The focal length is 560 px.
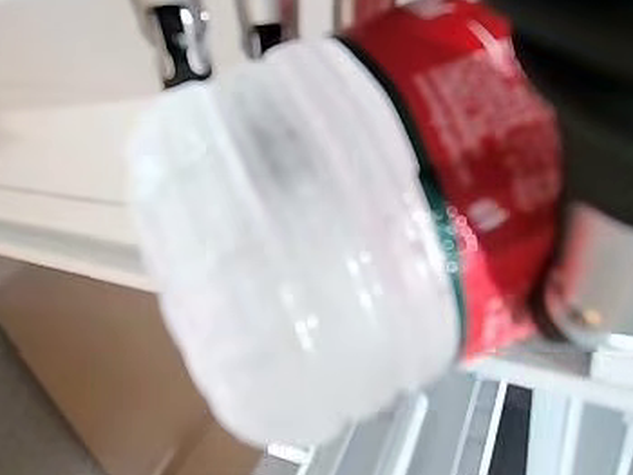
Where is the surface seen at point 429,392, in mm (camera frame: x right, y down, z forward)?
(84, 115, 416)

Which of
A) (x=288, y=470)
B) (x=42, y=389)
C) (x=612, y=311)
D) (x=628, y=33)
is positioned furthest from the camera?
(x=42, y=389)

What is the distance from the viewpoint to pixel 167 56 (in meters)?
0.152

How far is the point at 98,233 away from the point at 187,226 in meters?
0.444

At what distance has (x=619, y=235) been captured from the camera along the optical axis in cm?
7.1

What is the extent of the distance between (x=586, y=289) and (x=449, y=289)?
20 millimetres

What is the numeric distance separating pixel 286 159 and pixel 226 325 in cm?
2.7

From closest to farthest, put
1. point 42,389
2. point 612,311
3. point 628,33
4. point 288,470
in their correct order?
point 628,33, point 612,311, point 288,470, point 42,389

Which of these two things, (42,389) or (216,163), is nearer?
(216,163)

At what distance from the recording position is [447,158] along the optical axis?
90 millimetres

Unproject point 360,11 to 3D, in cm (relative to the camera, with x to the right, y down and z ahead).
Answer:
(1.2, -6.2, 15.5)

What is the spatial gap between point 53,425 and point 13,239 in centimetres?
57.1

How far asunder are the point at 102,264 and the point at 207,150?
429 mm

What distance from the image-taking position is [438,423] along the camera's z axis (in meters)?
0.398

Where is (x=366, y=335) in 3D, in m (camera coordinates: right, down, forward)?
(0.008, 0.015, 0.088)

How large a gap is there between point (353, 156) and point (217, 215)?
23mm

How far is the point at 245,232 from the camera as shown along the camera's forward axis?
3.36 inches

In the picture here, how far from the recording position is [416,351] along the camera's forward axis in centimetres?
9.2

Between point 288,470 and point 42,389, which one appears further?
point 42,389

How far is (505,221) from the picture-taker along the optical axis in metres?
0.091

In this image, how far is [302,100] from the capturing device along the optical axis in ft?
0.302

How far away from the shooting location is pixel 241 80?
0.097m
